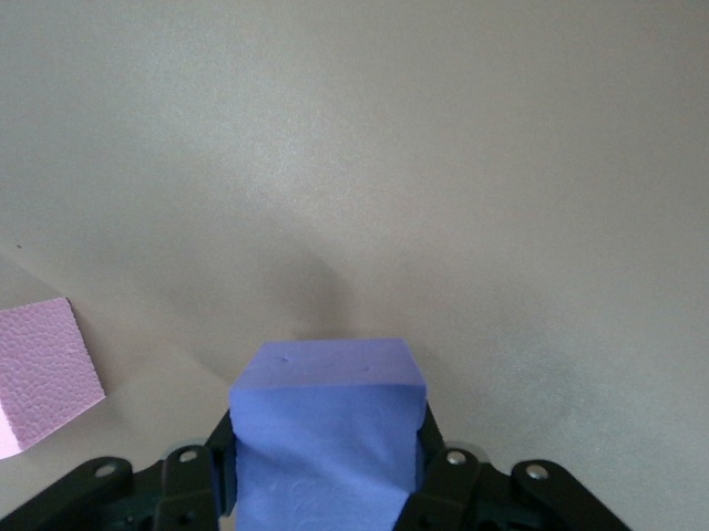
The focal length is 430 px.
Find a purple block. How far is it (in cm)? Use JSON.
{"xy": [328, 414], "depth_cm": 13.2}
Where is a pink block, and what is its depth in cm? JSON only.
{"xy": [50, 384], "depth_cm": 20.3}
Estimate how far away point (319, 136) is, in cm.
22.2
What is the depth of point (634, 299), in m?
0.227
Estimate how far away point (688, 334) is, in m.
0.229
